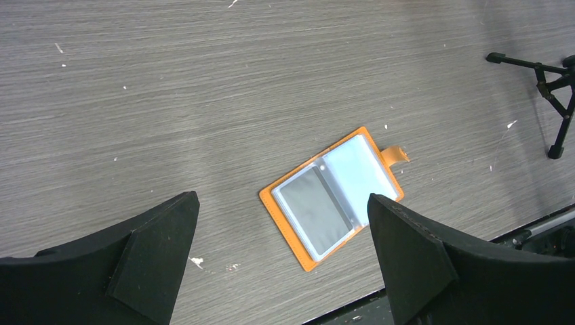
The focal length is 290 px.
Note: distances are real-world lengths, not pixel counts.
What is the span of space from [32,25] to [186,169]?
0.642 ft

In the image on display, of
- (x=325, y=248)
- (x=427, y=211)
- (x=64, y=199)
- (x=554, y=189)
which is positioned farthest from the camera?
(x=554, y=189)

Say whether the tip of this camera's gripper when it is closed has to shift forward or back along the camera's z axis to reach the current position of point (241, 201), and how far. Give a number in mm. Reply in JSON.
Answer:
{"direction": "forward", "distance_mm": 163}

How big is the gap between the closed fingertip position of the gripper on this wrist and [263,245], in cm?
18.0

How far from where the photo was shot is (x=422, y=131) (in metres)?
0.398

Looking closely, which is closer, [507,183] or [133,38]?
[133,38]

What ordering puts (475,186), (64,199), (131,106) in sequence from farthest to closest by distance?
(475,186), (131,106), (64,199)

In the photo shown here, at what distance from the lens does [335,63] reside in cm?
36.9

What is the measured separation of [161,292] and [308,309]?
251 mm

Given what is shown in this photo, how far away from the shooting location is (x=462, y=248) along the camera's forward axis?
76mm

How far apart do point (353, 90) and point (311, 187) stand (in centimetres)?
14.0

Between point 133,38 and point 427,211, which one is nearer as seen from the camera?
point 133,38

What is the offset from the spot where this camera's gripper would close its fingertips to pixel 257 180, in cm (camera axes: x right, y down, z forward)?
(-3.0, 0.1, 17.1)

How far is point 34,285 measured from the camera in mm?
53

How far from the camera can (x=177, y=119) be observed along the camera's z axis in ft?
0.994

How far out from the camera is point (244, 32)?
0.338m

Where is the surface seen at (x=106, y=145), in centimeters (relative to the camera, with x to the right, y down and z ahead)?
(-17.4, -1.7, 28.0)

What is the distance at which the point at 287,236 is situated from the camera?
0.318m

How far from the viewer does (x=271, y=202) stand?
1.039ft

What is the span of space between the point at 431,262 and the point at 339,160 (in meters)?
0.259

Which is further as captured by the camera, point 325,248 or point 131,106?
point 325,248

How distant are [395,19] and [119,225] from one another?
1.428ft

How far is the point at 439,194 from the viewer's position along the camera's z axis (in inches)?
15.49

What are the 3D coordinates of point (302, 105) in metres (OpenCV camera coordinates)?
(0.017, -0.068, 0.348)

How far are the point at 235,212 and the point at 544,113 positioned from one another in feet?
1.733

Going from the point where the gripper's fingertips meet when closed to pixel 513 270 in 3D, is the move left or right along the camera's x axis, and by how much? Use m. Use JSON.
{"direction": "right", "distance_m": 0.046}

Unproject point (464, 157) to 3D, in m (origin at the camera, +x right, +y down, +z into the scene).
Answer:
(0.253, -0.008, 0.415)
